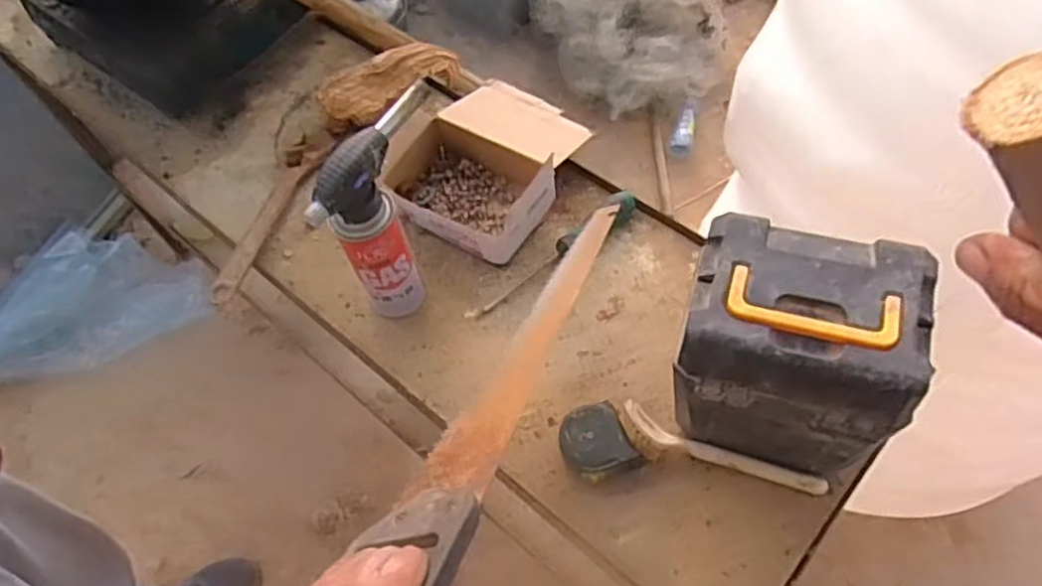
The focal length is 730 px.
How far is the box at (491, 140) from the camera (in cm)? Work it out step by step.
Edge pixels: (527, 92), (444, 240)
Physical span ≈ 20.4 cm
Apparent span = sqrt((527 - 444)^2 + (240 - 92)^2) = 170 px
Distance from the camera = focal length * physical span / apparent span = 730 * 20.4 / 170 = 87.6 cm
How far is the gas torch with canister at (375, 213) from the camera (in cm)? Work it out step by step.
Edge pixels: (416, 81), (410, 314)
Physical span ≈ 24.4 cm
Apparent span = sqrt((416 - 410)^2 + (314 - 81)^2) = 233 px
Distance from the camera = focal length * physical span / apparent span = 730 * 24.4 / 233 = 76.4 cm
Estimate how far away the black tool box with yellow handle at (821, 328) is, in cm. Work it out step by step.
Edge pixels: (683, 328), (933, 374)
Physical span ≈ 22.0 cm
Apparent span = sqrt((933 - 683)^2 + (374 - 328)^2) = 254 px
Distance from the camera = focal length * physical span / apparent span = 730 * 22.0 / 254 = 63.2 cm
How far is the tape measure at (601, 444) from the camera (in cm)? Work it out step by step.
Edge pixels: (578, 407), (617, 472)
Physical span ≈ 7.4 cm
Apparent span = sqrt((617 - 578)^2 + (472 - 407)^2) = 76 px
Distance from the camera = focal length * physical span / apparent span = 730 * 7.4 / 76 = 71.1 cm
